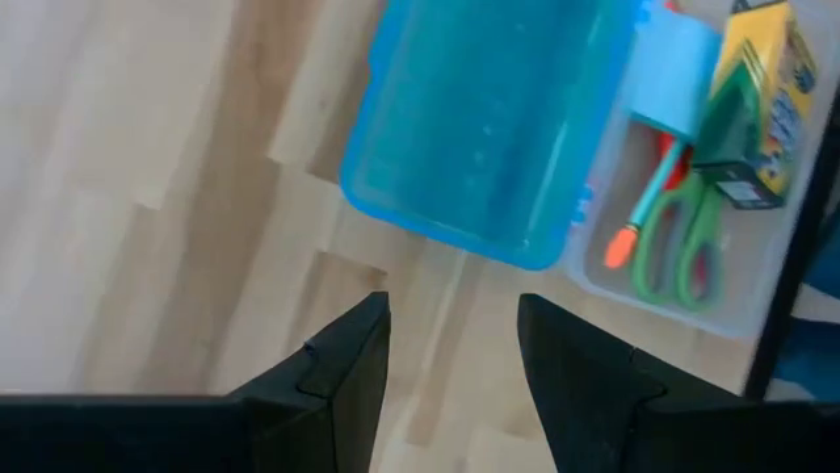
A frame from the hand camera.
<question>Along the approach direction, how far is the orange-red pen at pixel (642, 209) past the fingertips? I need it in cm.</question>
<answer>17.9 cm</answer>
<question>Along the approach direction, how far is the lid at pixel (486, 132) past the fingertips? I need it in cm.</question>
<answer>18.3 cm</answer>
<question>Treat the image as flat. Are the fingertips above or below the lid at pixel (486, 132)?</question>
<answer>below</answer>
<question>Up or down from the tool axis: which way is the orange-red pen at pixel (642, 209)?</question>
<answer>down</answer>
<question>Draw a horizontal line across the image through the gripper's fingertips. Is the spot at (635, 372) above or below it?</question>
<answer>below</answer>
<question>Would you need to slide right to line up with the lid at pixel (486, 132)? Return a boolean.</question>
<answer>true</answer>
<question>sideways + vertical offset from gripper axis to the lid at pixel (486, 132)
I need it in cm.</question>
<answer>right 3.0 cm, then up 2.8 cm</answer>
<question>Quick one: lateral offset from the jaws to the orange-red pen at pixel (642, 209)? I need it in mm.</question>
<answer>right 137 mm</answer>
